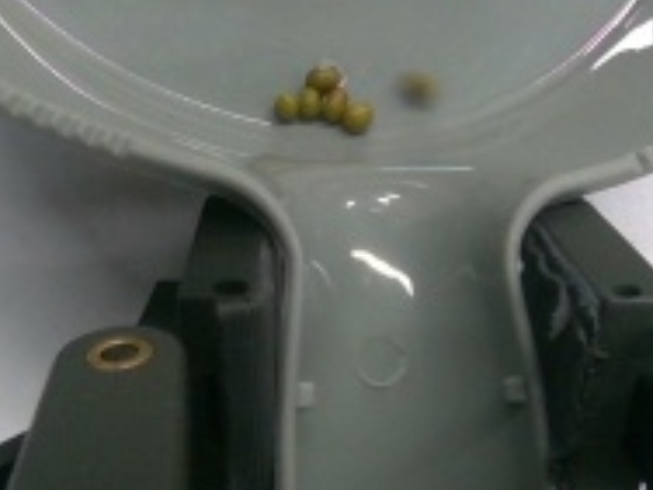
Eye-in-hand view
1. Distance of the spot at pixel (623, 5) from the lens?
0.120m
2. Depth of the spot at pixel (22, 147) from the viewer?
0.134m
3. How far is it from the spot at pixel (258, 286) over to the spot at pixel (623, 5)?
0.082m
